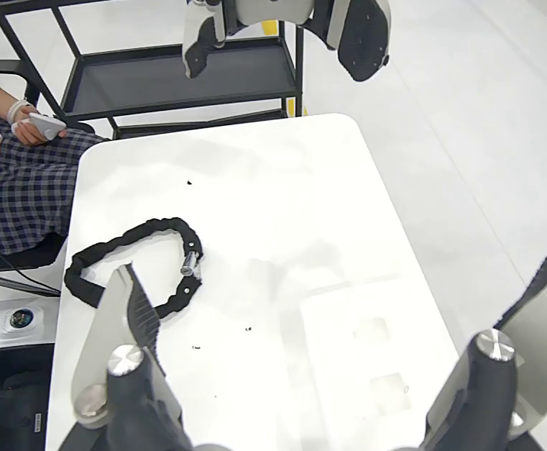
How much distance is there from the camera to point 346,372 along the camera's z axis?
0.454 m

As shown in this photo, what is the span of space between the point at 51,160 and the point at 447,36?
248.2 centimetres

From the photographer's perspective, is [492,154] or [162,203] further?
[492,154]

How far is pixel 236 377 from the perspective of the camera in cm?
49.2

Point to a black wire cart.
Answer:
(159, 75)

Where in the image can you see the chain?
(126, 241)

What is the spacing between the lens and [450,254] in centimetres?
126.3

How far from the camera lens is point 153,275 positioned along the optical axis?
596 mm

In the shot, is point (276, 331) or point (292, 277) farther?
point (292, 277)

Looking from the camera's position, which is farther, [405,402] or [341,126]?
[341,126]

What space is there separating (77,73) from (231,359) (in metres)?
1.242

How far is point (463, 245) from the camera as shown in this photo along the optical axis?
4.207ft

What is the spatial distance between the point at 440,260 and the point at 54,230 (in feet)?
3.931

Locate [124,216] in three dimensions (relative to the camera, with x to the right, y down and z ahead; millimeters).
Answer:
(-275, -14, 669)

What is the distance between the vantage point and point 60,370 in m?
0.515

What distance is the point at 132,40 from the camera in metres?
2.267

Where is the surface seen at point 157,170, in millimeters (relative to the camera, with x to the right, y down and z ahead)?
(-237, -109, 733)

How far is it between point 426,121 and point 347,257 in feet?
4.719

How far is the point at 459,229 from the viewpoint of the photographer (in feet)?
4.354
